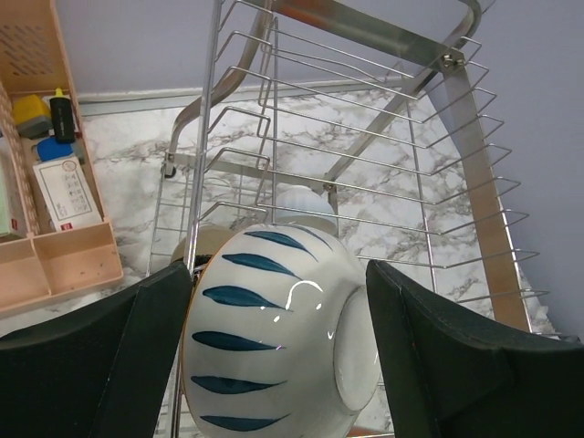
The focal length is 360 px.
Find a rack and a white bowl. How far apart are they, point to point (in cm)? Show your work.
Rack: pixel (213, 182), depth ~ 61.1 cm
White bowl: pixel (298, 196), depth ~ 50.2 cm
Offset in the image plane ~ 14.8 cm
Depth offset = 61.1 - 50.2 = 10.9 cm
Distance = sqrt(offset in the image plane**2 + depth offset**2) = sqrt(14.8**2 + 10.9**2) = 18.4 cm
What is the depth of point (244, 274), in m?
0.138
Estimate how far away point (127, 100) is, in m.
0.607
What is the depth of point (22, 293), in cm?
43.6
